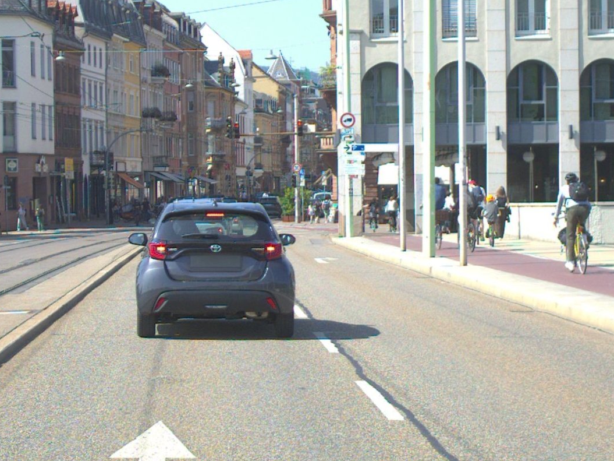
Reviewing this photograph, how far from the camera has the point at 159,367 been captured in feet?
59.2

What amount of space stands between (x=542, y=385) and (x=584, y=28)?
63436 millimetres

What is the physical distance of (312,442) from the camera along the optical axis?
495 inches

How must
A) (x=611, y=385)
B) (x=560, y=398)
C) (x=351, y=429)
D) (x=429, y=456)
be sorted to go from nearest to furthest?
1. (x=429, y=456)
2. (x=351, y=429)
3. (x=560, y=398)
4. (x=611, y=385)

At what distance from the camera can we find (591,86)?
7883 centimetres

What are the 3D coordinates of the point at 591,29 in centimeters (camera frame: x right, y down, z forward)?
(1111, -782, 7880)

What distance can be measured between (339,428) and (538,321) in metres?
12.0

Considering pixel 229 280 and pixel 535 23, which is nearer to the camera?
pixel 229 280

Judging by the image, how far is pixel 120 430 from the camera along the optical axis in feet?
43.1

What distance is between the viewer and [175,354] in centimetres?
1942

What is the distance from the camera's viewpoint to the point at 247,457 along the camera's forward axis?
1187 centimetres

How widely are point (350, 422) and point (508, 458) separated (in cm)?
193

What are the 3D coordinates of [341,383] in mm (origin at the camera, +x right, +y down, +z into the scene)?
(292, 1260, 16604)

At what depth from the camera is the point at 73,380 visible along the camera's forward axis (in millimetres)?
16804

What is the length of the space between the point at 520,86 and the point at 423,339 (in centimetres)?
5799

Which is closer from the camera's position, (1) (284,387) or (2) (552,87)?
(1) (284,387)

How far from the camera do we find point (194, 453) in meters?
12.0

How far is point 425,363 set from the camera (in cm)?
1870

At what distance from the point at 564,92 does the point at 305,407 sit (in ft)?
216

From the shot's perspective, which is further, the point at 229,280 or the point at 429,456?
the point at 229,280

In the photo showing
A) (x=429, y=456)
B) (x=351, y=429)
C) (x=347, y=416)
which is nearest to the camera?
(x=429, y=456)

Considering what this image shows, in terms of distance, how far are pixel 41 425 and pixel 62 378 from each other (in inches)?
135

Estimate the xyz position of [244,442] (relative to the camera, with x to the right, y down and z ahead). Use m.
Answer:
(-0.40, 1.32, 12.54)
